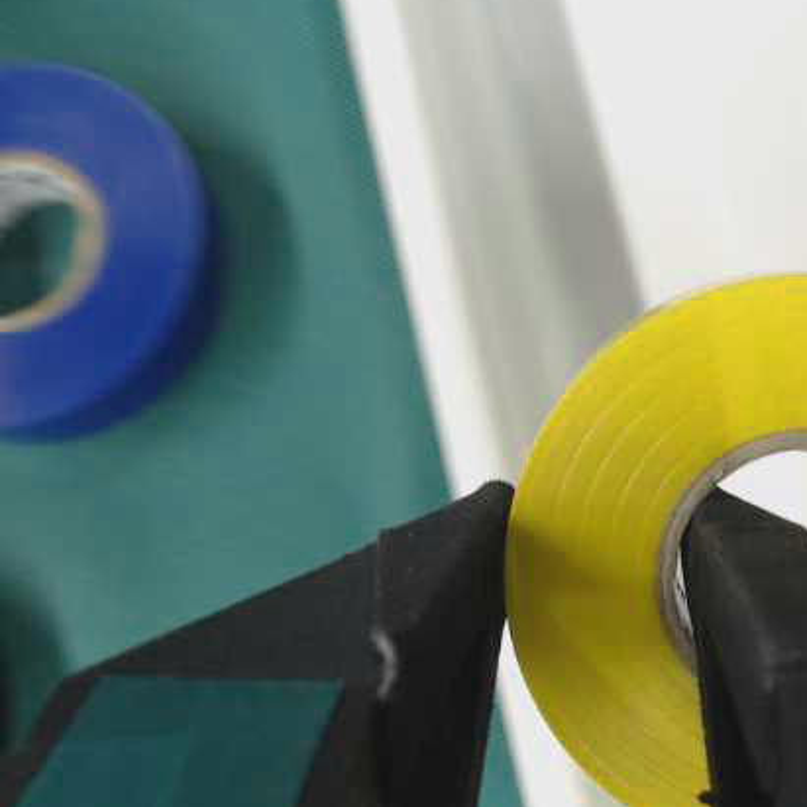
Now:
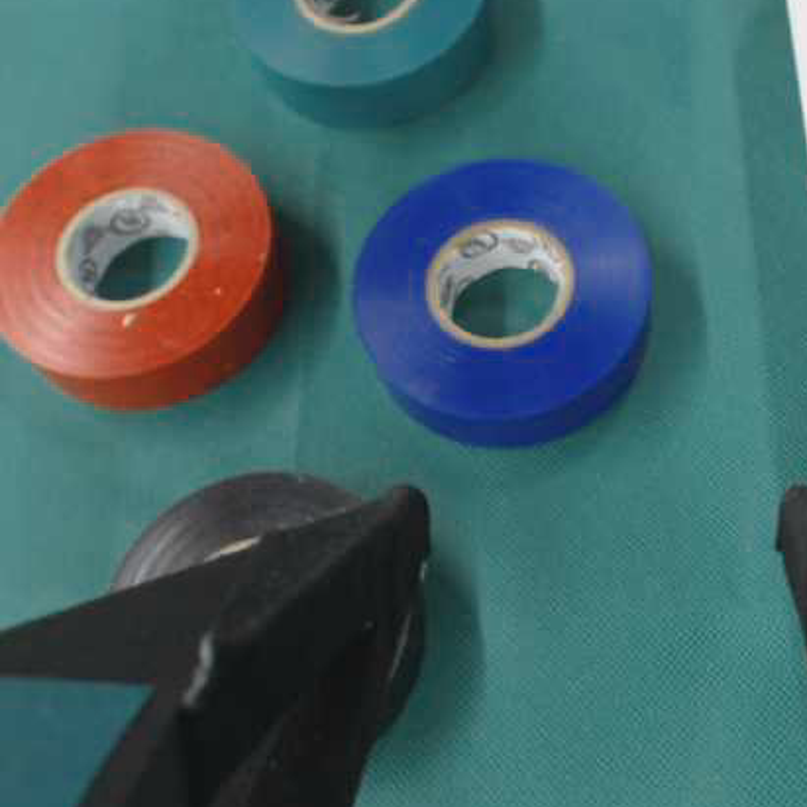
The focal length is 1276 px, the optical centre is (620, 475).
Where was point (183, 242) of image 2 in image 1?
out of view
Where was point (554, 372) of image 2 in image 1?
[93, 345]
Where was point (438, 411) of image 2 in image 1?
out of view
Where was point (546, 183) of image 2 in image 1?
[45, 87]
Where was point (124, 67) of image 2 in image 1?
out of view
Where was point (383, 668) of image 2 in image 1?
on the gripper
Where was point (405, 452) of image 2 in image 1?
out of view
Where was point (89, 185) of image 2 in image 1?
out of view
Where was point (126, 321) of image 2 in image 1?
out of view
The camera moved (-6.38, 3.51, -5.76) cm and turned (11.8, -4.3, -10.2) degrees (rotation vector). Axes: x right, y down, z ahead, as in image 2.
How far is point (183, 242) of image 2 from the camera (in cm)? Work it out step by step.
Match in image 1: out of view, so can't triangulate
Depth by eye: about 34.8 cm
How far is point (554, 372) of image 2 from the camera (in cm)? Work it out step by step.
Match in image 1: (93, 345)
Lens distortion: small
Corrected for the turn = (93, 345) rotated by (-11.8, 4.3, 10.2) degrees = (212, 527)
Shift in x = 212 - 554 = -342 px
Pixels from centre = 212 - 620 = -408 px
Depth = (focal length * move right - pixels from centre * move ahead) / shift = (1276 * (-6.38) - (-408) * (-5.76)) / (-342) = (-8140.88 - 2350.08) / (-342) = -10490.96 / (-342) = 30.7 cm
